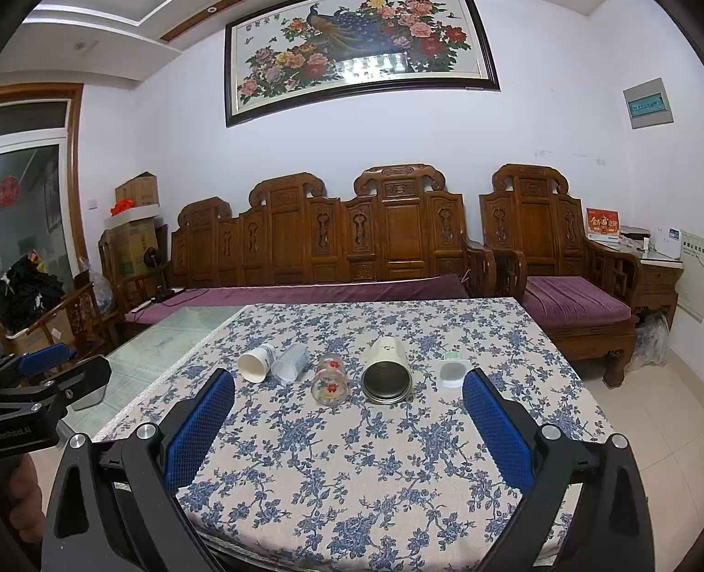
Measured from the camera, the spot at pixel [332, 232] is 1.65 m away.
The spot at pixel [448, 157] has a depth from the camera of 1.45 m.
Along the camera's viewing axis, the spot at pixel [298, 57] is 1.40 m out.
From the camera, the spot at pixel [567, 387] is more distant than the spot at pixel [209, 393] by 0.32 m.
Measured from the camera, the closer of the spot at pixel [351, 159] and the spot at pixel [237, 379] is the spot at pixel [237, 379].
